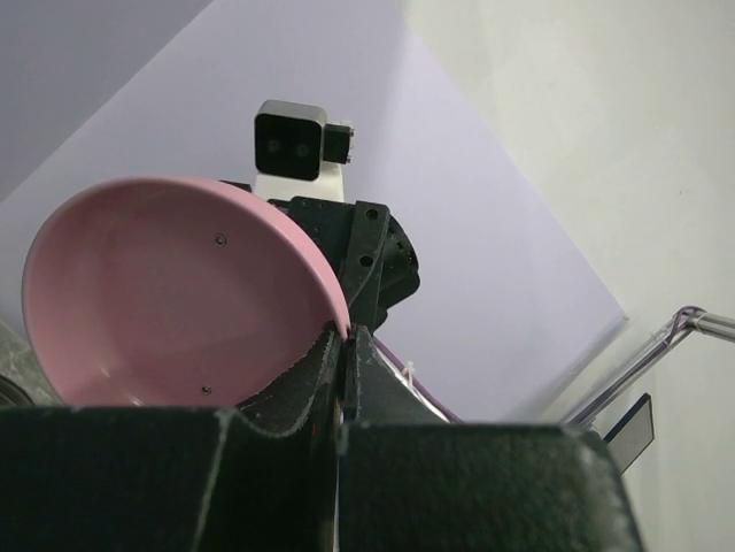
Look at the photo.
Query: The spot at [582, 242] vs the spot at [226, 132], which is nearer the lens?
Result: The spot at [226, 132].
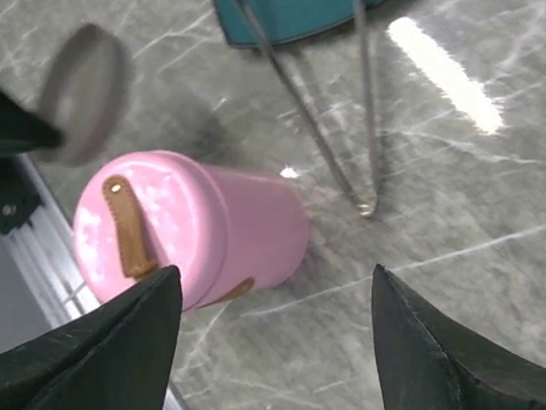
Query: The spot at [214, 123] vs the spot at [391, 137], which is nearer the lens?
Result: The spot at [391, 137].
